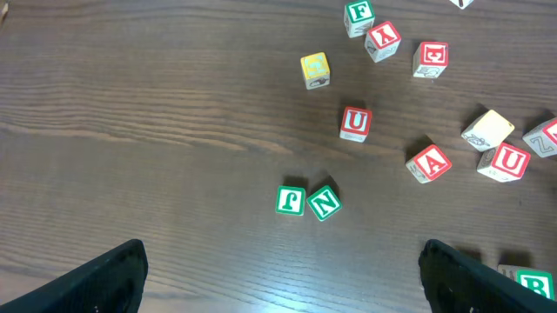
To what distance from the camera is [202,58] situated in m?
0.404

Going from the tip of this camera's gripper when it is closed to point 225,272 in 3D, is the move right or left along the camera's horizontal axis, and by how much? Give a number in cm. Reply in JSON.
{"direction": "left", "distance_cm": 6.5}

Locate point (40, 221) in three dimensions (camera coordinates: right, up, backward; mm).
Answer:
(-334, -90, -390)

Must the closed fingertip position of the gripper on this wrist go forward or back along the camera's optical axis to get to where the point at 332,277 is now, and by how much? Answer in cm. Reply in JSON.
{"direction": "forward", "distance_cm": 22.5}

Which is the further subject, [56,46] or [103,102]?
[56,46]

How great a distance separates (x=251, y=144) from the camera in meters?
0.366

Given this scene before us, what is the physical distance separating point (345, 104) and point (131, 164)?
29.7 cm

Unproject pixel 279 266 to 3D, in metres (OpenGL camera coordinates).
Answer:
(-0.001, -0.128, -0.331)

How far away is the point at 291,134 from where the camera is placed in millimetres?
361

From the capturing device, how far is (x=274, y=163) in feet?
1.171

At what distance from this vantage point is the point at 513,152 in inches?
11.42

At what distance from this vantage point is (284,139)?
1.186 feet

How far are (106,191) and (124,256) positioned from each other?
0.356 m

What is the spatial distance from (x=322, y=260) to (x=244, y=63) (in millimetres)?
276

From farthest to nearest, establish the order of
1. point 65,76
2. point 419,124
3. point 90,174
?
point 65,76 > point 90,174 > point 419,124

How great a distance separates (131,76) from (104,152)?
117 mm

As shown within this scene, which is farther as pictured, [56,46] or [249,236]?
[56,46]

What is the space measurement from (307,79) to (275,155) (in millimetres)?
101

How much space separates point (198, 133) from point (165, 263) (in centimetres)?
17.1

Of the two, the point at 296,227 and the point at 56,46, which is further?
the point at 56,46

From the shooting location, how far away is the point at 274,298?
1.064ft

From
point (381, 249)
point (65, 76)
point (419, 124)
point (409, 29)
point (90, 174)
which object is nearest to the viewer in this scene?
point (381, 249)

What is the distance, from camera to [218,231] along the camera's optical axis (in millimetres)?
350

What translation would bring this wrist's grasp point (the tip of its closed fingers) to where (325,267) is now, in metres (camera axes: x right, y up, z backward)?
(0.052, -0.093, -0.228)

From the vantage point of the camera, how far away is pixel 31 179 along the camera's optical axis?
0.405 meters

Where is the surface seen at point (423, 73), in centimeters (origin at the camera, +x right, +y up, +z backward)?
(17.4, 10.2, -34.2)

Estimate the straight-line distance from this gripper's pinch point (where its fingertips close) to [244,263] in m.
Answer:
0.263
